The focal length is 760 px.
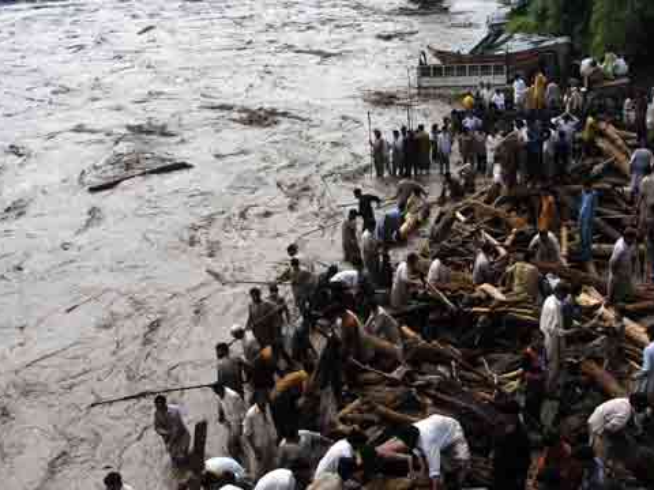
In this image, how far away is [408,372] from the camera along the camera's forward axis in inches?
406

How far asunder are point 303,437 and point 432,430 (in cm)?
171

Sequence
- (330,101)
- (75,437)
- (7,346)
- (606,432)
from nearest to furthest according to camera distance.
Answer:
(606,432) < (75,437) < (7,346) < (330,101)

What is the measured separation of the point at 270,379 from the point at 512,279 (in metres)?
4.30

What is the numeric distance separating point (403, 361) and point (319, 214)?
925 cm

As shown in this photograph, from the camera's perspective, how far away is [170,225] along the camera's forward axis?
20.1 meters

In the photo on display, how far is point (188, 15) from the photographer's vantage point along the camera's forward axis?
6901cm

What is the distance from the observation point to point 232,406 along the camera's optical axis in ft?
31.7

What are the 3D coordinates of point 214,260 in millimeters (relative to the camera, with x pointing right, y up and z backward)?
(-2594, -361, -17602)

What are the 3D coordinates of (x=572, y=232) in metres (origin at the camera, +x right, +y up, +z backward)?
(4.76, 0.25, -14.62)

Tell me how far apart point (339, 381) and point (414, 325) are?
2.27m

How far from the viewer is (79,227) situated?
20.6 m

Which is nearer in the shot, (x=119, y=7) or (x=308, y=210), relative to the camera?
(x=308, y=210)

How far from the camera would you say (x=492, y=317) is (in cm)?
1141

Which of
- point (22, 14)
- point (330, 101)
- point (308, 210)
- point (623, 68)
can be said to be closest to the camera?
point (308, 210)

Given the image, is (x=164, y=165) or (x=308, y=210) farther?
(x=164, y=165)

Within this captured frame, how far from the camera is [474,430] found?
29.4ft

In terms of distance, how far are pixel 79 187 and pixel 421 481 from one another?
18.8m

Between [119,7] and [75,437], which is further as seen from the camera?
[119,7]

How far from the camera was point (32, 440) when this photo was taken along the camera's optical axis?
11756 mm

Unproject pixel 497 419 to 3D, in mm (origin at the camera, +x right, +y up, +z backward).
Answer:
(1980, -2027, -8759)

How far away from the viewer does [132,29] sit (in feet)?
202

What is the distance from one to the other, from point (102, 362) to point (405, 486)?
767 cm
